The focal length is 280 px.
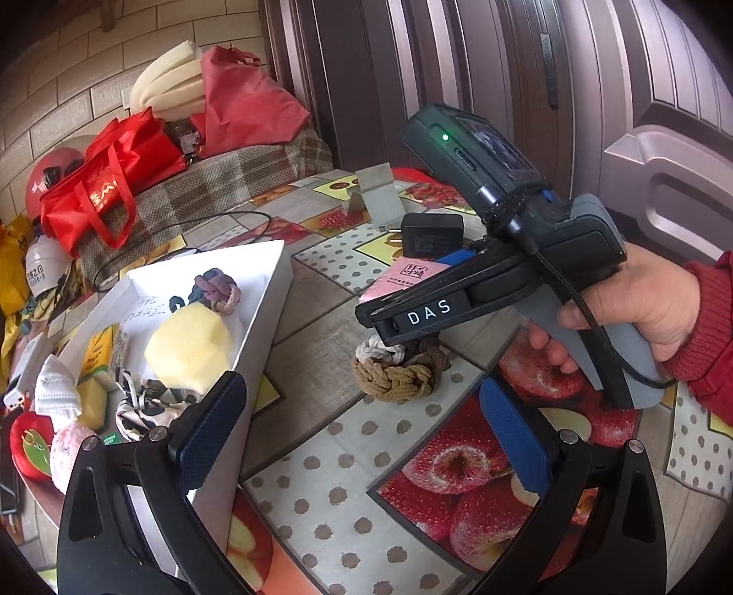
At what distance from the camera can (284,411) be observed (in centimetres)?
16.4

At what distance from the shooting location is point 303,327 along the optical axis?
8.90 inches

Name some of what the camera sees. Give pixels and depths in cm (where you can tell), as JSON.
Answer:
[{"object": "striped scrunchie", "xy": [147, 408], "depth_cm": 12.6}, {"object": "door", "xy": [504, 92], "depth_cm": 41.7}, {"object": "white tray", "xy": [270, 293], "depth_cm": 21.5}, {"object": "brown braided hair tie", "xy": [401, 370]}, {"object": "yellow sponge", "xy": [188, 343], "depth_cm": 14.9}]

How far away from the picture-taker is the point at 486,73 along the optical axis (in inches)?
16.75

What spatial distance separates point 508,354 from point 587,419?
7.5 cm

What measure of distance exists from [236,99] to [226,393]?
28.15 inches

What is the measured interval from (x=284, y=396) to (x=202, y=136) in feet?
2.493

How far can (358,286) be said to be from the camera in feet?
0.865

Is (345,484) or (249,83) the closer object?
(345,484)

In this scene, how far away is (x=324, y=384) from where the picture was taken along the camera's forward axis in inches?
7.01

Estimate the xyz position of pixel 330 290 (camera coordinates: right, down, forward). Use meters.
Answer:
(-0.030, -0.009, 0.264)

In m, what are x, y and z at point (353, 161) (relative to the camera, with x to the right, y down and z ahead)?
(-0.025, -0.409, 0.766)

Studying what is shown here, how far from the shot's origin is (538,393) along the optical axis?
0.473 ft

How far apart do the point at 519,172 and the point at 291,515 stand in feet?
0.640

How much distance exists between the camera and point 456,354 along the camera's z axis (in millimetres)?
182

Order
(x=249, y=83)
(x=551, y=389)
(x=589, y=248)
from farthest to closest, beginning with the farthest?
(x=249, y=83)
(x=551, y=389)
(x=589, y=248)

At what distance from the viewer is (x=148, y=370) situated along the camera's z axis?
0.634 ft

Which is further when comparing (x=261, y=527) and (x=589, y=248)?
(x=261, y=527)
